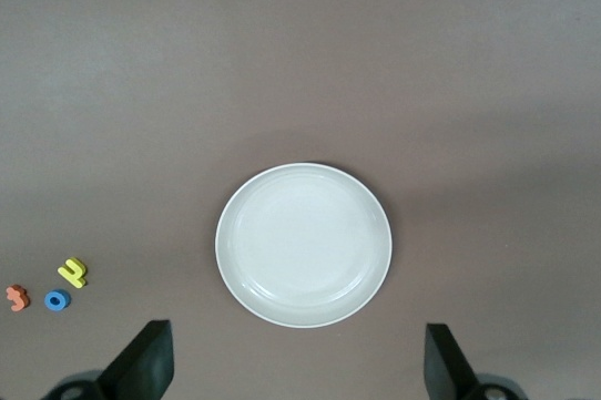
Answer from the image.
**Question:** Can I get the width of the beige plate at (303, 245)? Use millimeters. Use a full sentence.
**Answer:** The beige plate at (303, 245) is approximately 199 millimeters in width.

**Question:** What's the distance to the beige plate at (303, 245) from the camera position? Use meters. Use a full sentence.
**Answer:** The z-distance from the camera to the beige plate at (303, 245) is 0.504 meters.

